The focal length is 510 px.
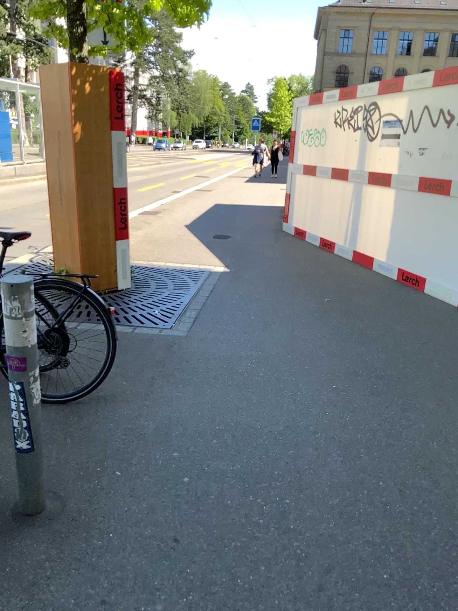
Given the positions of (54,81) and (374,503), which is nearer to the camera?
(374,503)

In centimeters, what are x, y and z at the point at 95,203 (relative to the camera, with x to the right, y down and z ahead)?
(-123, -92, 462)

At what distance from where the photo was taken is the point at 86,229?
472 centimetres

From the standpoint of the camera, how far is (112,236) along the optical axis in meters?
4.93

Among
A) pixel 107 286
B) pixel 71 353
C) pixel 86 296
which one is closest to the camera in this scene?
pixel 86 296

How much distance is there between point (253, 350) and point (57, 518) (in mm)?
1920

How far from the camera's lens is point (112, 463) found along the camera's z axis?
2326mm

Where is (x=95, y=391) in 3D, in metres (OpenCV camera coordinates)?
(-0.78, 0.51, 2.93)

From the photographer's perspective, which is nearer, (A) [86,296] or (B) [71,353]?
(A) [86,296]

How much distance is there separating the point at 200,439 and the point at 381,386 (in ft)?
4.06

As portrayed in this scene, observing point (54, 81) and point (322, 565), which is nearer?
point (322, 565)

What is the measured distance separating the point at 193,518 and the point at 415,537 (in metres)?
0.86

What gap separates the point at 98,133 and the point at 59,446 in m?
2.97

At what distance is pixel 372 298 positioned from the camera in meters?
4.91

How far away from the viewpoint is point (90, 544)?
1.86 meters

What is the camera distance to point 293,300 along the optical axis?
4.76 m

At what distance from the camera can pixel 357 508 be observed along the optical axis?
2078 mm

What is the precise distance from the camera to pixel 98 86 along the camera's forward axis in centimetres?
434

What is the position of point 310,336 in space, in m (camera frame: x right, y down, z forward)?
(0.62, 0.25, 3.93)

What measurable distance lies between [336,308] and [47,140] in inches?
120

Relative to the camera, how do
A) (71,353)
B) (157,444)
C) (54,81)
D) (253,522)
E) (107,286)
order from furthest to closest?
1. (107,286)
2. (54,81)
3. (71,353)
4. (157,444)
5. (253,522)

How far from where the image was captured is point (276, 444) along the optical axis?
252 cm

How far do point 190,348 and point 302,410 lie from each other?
110 centimetres
